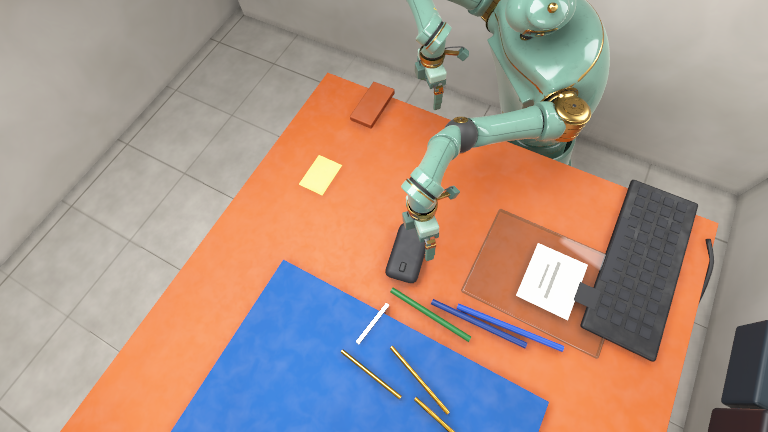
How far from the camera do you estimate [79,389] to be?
1.868 m

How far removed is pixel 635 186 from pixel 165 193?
223.2 centimetres

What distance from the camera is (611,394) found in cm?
106.2

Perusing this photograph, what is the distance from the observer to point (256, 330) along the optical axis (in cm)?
117.4

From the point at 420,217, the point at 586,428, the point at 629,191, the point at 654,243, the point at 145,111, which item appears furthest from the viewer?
the point at 145,111

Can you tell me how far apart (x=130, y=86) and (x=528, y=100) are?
2271mm

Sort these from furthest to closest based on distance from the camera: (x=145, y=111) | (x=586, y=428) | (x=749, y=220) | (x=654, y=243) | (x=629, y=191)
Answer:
(x=145, y=111)
(x=749, y=220)
(x=629, y=191)
(x=654, y=243)
(x=586, y=428)

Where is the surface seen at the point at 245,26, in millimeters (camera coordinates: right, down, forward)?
(-938, -1283, 2762)

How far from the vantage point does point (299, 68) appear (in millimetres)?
2577

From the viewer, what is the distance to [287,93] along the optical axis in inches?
98.44

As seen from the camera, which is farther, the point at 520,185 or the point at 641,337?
the point at 520,185

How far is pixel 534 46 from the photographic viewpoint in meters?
1.127

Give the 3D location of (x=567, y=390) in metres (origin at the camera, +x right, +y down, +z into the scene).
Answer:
(0.483, 0.459, 1.073)

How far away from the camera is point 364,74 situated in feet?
8.276

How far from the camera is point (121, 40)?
2214 millimetres

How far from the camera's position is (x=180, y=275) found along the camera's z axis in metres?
1.274

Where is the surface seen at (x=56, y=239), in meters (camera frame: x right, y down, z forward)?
(-1.760, 0.126, 2.192)

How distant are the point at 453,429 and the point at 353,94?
1145 millimetres

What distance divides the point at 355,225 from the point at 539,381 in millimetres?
686

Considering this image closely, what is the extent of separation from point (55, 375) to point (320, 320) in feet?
5.229

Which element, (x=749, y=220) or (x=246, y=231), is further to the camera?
(x=749, y=220)

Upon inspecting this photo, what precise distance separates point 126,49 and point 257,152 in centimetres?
90.0

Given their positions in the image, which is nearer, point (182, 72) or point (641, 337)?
point (641, 337)
